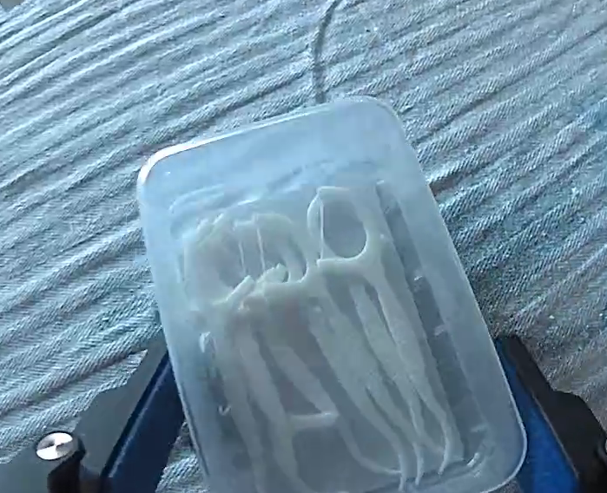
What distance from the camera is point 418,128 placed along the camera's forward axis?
0.472 feet

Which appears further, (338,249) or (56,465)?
(338,249)

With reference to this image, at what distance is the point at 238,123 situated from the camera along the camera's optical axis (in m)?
0.147

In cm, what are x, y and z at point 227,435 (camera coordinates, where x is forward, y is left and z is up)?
(10.5, 1.6, -3.9)

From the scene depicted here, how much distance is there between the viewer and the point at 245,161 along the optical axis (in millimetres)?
124

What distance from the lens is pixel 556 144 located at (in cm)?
14.1

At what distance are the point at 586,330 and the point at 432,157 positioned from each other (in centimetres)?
6.2

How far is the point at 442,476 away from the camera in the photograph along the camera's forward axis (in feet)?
0.330

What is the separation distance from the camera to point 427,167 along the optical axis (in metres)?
0.140

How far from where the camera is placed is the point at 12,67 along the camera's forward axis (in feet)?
0.526

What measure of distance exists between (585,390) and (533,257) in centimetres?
3.8

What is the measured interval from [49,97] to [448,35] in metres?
0.130

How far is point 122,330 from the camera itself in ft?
0.424

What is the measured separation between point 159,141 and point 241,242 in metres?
0.049

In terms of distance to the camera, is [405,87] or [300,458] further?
[405,87]

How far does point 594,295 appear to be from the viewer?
0.126 meters

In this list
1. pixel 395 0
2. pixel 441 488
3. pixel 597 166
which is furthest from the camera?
pixel 395 0

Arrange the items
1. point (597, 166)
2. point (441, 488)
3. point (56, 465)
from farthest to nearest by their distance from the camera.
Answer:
point (597, 166), point (441, 488), point (56, 465)

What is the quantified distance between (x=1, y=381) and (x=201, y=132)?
0.090 metres

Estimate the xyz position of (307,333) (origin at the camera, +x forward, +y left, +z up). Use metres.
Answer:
(0.111, -0.001, -0.018)

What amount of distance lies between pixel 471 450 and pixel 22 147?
150 millimetres

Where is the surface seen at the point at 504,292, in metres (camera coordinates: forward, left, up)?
(0.128, -0.050, -0.012)

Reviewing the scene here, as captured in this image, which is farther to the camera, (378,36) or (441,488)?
(378,36)
